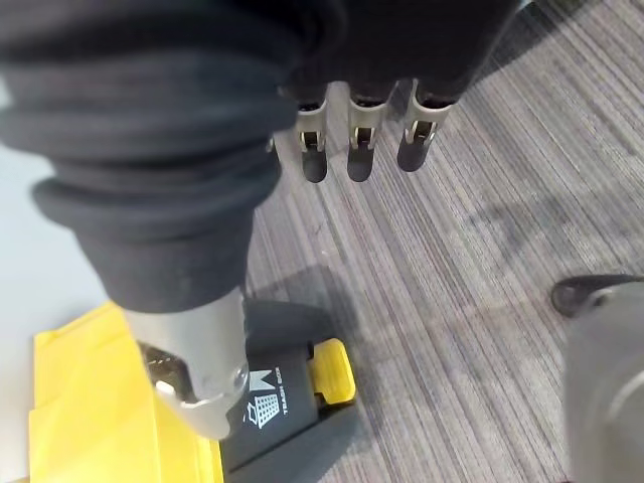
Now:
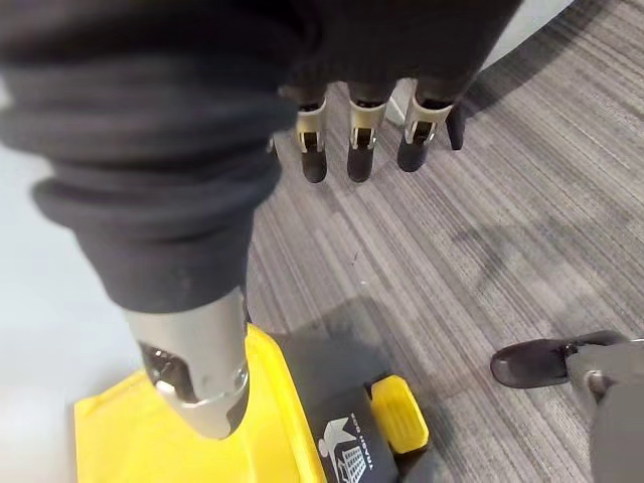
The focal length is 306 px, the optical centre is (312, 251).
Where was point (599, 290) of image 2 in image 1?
[524, 284]
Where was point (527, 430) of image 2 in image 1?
[438, 397]
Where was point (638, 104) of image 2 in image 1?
[604, 104]
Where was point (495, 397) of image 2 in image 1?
[417, 367]
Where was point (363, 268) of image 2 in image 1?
[325, 239]
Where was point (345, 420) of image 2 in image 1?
[267, 372]
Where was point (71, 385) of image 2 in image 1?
[38, 320]
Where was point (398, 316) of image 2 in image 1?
[349, 287]
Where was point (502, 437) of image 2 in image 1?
[417, 400]
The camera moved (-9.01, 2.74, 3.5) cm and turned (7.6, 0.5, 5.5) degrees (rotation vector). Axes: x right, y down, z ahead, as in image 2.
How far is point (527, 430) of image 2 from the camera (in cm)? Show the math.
Same point in image 1: (438, 397)
Lens distortion: small
Corrected for the turn = (438, 397) rotated by (-7.6, -0.5, -5.5) degrees = (460, 436)
Parallax in x = 460 - 527 = -67 px
Pixels from centre = 460 - 312 = 148 px
Depth = (focal length * move right - pixels from centre * move ahead) / parallax = (306 * (-9.01) - 148 * 3.5) / (-67) = (-2757.06 - 518) / (-67) = -3275.06 / (-67) = 48.9 cm
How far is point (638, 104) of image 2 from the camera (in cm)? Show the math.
Same point in image 1: (604, 104)
Lens distortion: too large to triangulate
Estimated depth: about 50.7 cm
